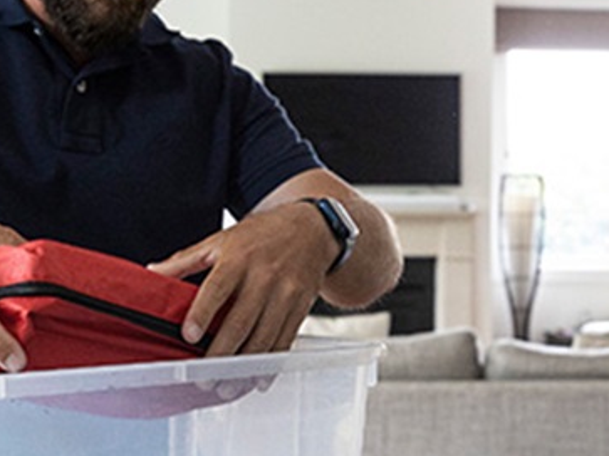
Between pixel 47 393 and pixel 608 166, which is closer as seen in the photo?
pixel 47 393

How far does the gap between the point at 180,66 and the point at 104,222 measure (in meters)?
0.18

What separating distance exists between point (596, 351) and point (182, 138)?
271 cm

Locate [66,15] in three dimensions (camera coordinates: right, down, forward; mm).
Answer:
(-216, -193, 1286)

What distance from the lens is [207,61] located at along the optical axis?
1.43m

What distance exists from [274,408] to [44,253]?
0.26 m

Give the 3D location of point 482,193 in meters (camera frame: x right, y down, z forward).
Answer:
(1.01, -0.20, 7.96)

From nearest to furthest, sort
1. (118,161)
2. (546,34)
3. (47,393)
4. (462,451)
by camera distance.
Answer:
(47,393) < (118,161) < (462,451) < (546,34)

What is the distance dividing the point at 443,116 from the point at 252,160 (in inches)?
254

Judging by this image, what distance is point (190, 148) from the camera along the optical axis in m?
1.39

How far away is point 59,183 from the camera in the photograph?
51.5 inches

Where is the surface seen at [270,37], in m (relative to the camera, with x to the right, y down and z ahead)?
(-0.18, -1.06, 7.81)

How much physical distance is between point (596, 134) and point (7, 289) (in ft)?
25.9

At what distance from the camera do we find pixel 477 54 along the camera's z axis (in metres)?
7.87

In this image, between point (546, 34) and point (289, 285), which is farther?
point (546, 34)

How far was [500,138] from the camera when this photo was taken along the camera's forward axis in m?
8.35

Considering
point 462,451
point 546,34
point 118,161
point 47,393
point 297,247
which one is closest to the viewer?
point 47,393

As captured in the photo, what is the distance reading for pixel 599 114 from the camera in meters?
8.43

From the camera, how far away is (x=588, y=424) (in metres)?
3.78

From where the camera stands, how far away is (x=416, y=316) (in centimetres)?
781

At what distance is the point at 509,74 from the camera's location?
329 inches

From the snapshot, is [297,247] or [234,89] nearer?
[297,247]

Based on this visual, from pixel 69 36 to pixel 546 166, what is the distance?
288 inches
